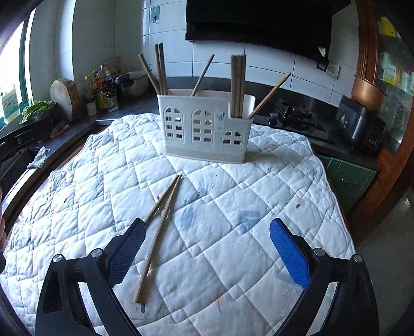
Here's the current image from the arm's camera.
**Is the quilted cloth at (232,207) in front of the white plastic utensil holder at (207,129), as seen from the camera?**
Yep

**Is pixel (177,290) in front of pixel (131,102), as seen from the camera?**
Yep

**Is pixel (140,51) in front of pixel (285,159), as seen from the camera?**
Nope

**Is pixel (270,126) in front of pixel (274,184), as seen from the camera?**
Nope

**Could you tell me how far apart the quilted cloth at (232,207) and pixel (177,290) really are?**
162 mm

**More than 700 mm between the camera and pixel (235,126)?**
Nope

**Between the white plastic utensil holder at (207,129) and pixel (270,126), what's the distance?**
409 mm

